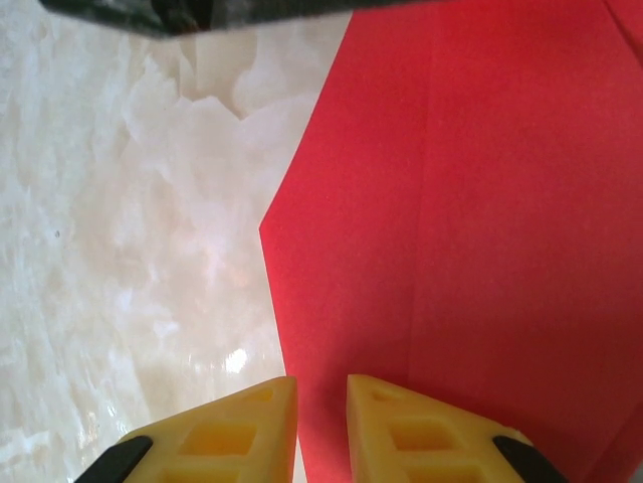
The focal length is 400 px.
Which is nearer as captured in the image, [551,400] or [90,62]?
[551,400]

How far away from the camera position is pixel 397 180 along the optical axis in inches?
3.52

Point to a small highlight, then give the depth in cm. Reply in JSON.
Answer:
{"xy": [236, 360], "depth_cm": 11.9}

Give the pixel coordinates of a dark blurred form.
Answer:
(201, 12)

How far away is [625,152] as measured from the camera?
0.066 m

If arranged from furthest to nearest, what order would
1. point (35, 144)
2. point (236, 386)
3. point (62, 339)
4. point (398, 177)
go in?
point (35, 144) → point (62, 339) → point (236, 386) → point (398, 177)

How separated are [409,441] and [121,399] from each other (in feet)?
0.428

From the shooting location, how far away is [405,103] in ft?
0.290

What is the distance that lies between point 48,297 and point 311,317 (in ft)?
0.541

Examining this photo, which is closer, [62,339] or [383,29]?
[383,29]

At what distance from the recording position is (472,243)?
0.261ft

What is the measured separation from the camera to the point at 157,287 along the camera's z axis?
14.3 cm

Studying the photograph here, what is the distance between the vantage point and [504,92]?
0.077 metres

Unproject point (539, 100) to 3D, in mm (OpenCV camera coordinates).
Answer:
(41, -27, 73)

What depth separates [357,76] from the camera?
0.314 feet

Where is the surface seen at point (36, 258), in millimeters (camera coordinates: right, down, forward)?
(-150, 6, 205)

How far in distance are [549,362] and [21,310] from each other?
0.253 meters

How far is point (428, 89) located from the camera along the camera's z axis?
0.280ft

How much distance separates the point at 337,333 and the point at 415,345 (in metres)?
0.020
